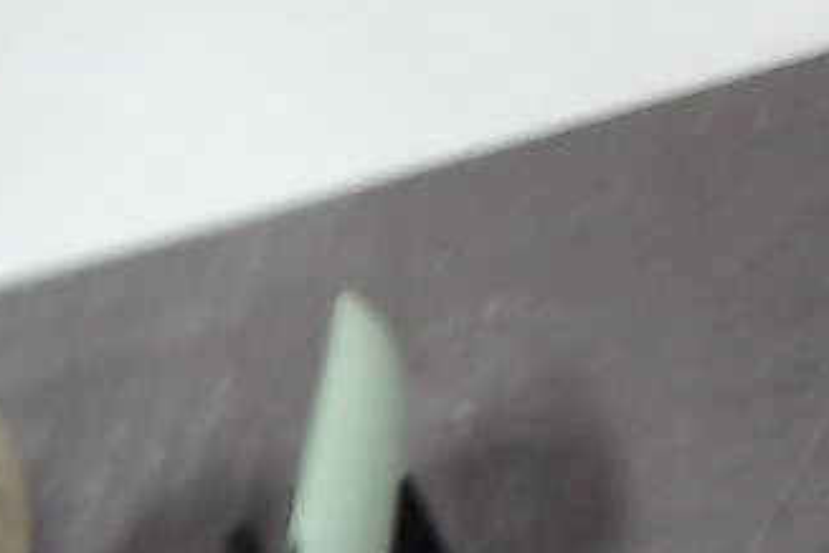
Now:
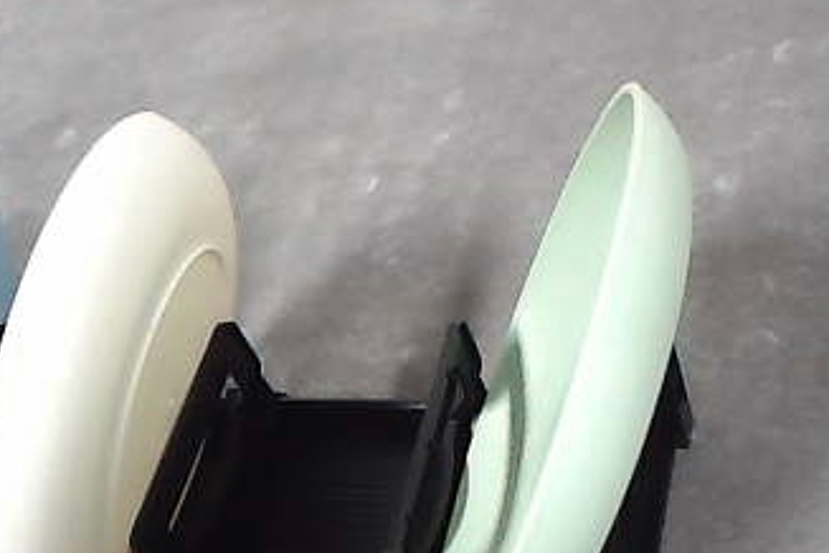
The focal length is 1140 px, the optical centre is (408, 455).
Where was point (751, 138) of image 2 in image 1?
[479, 373]
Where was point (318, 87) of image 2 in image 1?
[102, 390]
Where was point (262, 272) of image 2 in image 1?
[61, 544]
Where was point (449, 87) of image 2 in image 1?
[221, 373]
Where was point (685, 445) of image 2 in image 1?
out of view
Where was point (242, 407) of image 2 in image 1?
out of view
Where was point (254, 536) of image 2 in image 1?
out of view
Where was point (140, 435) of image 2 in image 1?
out of view
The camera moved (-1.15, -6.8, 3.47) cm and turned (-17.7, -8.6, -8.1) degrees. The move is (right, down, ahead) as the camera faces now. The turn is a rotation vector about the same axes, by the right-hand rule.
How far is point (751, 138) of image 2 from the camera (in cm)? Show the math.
Same point in image 1: (479, 373)
Lens distortion: small
Without the rotation = (479, 373) rotated by (17.7, 8.6, 8.1) degrees = (705, 18)
Parallax in y = 18 - 138 = -120 px
Pixels from centre = 18 - 455 = -437 px
Depth = (focal length * move down - pixels from centre * move ahead) / parallax = (1140 * (-6.8) - (-437) * 3.47) / (-120) = (-7752 - (-1516.39)) / (-120) = -6235.61 / (-120) = 52.0 cm
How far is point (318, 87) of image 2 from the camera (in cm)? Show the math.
Same point in image 1: (102, 390)
Lens distortion: small
Without the rotation = (102, 390) rotated by (17.7, 8.6, 8.1) degrees = (303, -7)
Parallax in y = -7 - 87 = -94 px
Pixels from centre = -7 - 455 = -462 px
Depth = (focal length * move down - pixels from centre * move ahead) / parallax = (1140 * (-6.8) - (-462) * 3.47) / (-94) = (-7752 - (-1603.14)) / (-94) = -6148.86 / (-94) = 65.4 cm
